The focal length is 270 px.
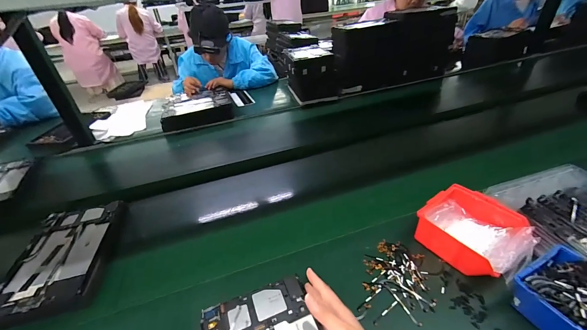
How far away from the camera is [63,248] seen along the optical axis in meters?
0.52

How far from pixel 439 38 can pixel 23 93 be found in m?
1.70

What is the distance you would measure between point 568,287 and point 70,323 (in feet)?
2.29

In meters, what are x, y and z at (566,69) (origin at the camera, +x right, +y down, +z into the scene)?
(1.476, -0.516, 1.435)

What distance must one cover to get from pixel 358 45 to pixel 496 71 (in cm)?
75.1

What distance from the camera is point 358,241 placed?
49.5 centimetres

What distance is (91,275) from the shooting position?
1.506ft

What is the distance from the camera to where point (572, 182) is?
510 millimetres

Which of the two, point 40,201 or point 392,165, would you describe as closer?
point 40,201

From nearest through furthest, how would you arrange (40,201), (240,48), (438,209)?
(438,209)
(40,201)
(240,48)

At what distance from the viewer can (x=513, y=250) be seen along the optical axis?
1.270 ft

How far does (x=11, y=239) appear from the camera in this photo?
72.8cm

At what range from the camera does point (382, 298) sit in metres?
0.40

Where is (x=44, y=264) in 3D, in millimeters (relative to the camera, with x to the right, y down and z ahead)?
(-455, 183, 485)

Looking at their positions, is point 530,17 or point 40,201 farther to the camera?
point 530,17

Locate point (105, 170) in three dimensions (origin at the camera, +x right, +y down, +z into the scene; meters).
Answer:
(-0.698, 0.020, 0.987)

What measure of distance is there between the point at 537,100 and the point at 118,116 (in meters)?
1.75

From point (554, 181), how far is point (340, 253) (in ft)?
1.42

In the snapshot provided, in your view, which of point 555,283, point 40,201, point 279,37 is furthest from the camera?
point 279,37

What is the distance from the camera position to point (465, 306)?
15.28 inches

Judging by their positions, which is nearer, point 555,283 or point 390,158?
point 555,283

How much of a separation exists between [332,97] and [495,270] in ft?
2.64

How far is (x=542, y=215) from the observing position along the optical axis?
0.45 m
